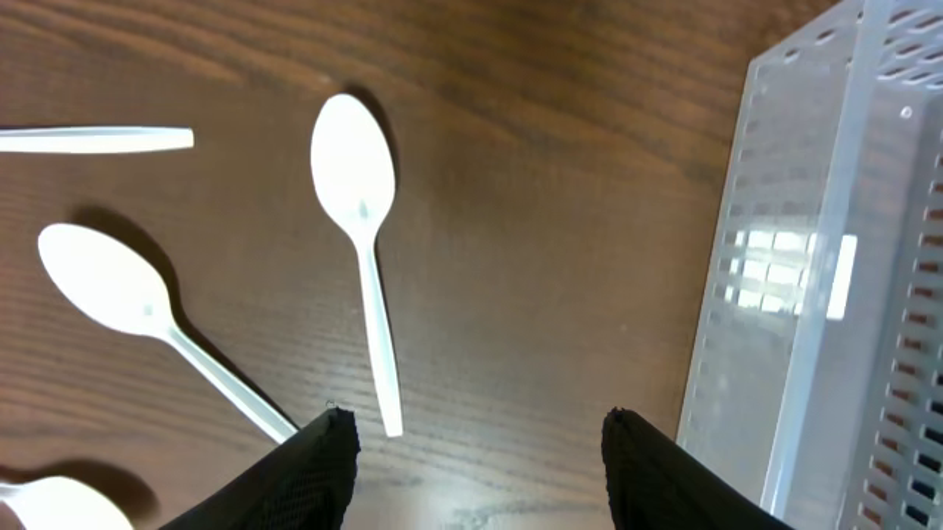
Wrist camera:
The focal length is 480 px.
1. With scissors working down from the picture's top, which of the white handle at [96, 140] or the white spoon at [366, 221] do they reach first?
1. the white spoon
2. the white handle
2. the white handle
2. Someone faces the lens and wants the white spoon at [366, 221]. Starting from the white handle at [96, 140], which way should they reach, their left or right?
1. right
2. left
2. left
3. Is the claim 'the white handle at [96, 140] is not on the right side of the photo' correct?
1. no
2. yes
2. yes
4. If rows were numbered upward starting from the bottom edge, which of the white handle at [96, 140] or the white spoon at [366, 221] would be in a lower-numbered row?
1. the white handle
2. the white spoon
2. the white spoon
